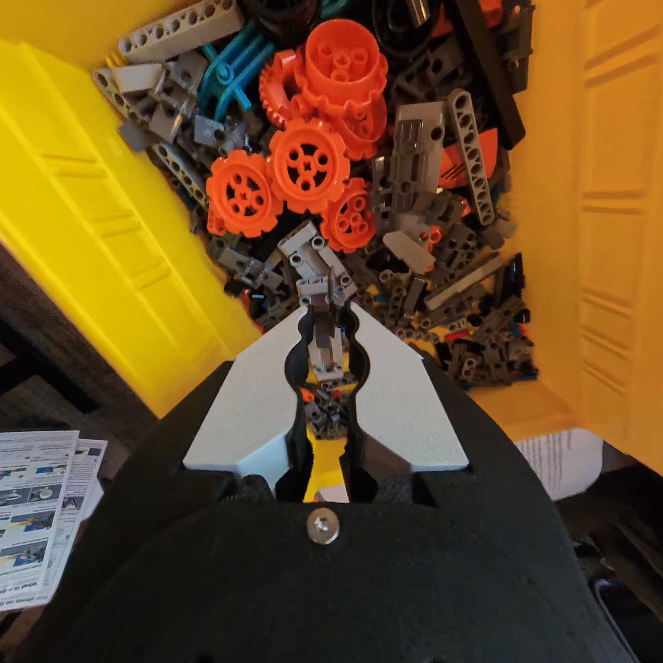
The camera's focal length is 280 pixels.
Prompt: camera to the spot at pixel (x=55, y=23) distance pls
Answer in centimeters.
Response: 10.2 centimeters

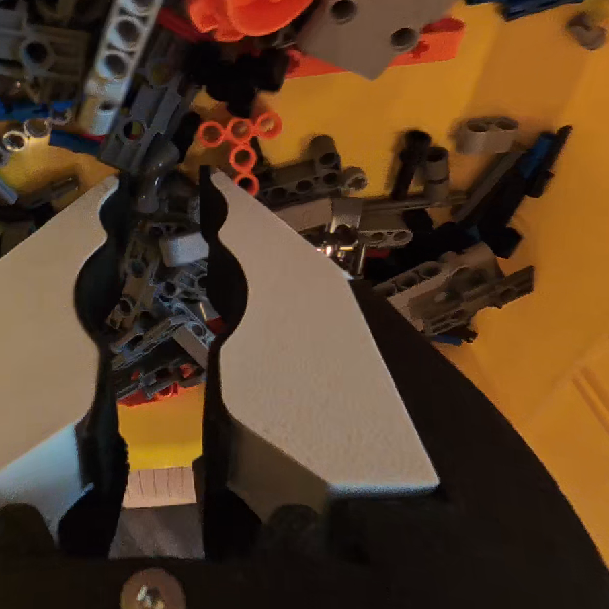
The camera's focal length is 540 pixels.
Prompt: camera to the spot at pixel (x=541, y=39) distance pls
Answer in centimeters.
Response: 15.4 centimeters

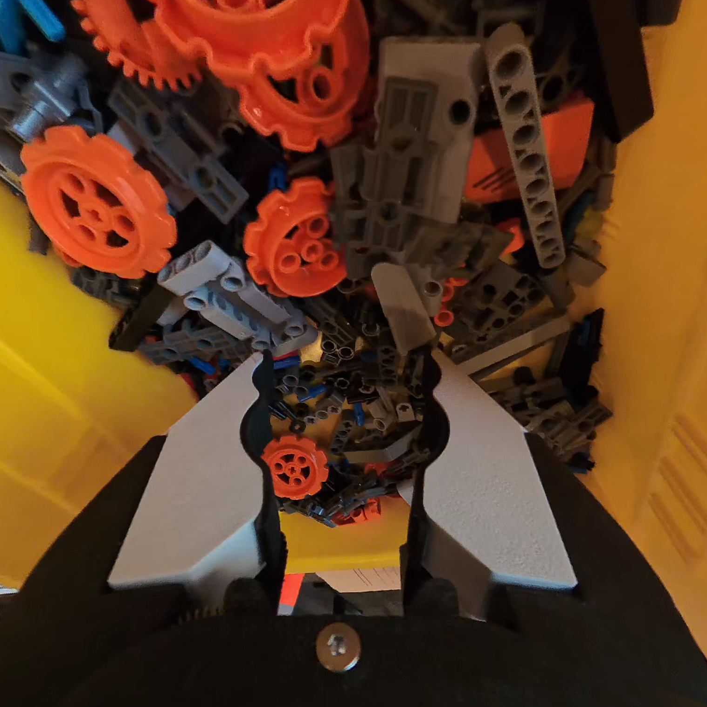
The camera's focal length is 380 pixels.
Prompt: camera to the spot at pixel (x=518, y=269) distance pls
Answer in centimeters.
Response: 13.7 centimeters

